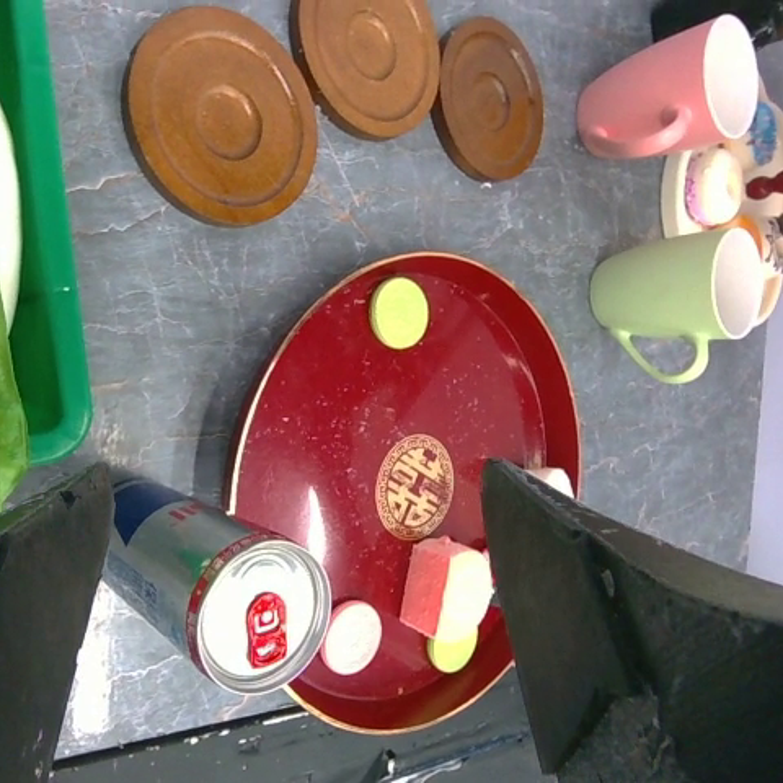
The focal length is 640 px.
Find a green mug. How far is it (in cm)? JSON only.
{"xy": [694, 286], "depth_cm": 45.4}
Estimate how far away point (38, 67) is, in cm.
22.9
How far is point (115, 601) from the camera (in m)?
0.32
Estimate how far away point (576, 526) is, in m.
0.10
